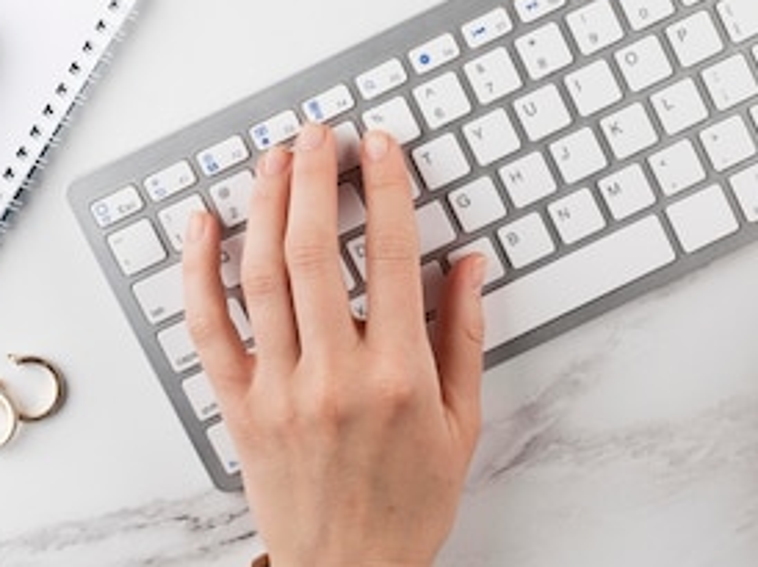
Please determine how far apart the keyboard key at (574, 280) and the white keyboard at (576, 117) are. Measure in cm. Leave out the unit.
5.5
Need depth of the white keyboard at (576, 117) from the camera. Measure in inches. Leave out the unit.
23.8
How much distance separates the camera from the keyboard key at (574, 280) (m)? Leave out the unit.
0.608
